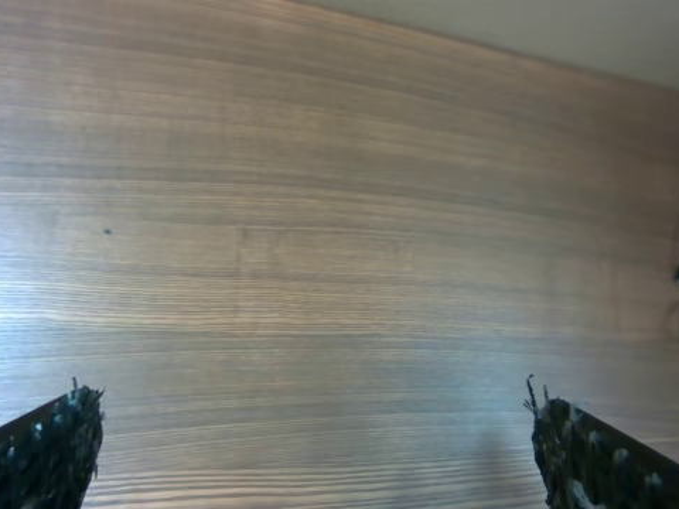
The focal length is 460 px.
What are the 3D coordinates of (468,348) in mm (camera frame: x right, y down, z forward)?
(141, 103, 505)

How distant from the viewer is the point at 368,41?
556mm

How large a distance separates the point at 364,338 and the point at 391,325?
0.034 meters

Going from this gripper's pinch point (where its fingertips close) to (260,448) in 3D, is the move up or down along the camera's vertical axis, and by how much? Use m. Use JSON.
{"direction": "down", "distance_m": 0.141}

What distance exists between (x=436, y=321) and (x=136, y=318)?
30.1cm

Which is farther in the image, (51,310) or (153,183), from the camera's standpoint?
(153,183)

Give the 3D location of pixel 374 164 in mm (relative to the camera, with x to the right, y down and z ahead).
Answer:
(39, -101, 518)

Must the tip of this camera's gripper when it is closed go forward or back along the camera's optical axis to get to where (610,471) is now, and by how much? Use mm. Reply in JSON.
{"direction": "back", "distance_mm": 21}

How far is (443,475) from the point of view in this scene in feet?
1.516

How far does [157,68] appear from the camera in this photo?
0.459 m

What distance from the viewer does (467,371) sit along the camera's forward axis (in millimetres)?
499

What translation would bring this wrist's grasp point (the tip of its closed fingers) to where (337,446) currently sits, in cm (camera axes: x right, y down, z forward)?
(0.2, 14.8, 33.9)

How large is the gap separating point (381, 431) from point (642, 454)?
1.335 ft

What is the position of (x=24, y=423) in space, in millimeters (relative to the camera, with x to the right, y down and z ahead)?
(-51, 28, 73)

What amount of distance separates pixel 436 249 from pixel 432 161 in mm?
107

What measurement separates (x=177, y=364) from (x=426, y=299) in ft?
0.861

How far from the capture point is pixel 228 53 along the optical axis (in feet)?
1.606

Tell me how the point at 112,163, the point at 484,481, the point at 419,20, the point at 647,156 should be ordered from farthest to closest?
the point at 647,156 → the point at 419,20 → the point at 484,481 → the point at 112,163

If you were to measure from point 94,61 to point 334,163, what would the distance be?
0.259m

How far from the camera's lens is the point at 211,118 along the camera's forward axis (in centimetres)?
46.6

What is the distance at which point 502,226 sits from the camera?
0.559 metres

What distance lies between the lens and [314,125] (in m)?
0.504

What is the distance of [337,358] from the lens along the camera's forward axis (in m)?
0.453

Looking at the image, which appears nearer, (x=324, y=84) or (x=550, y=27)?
(x=324, y=84)

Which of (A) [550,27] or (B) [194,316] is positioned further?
(A) [550,27]

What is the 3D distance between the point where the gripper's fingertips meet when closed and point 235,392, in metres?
0.344

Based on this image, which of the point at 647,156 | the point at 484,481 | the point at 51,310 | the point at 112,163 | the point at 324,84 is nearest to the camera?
the point at 51,310
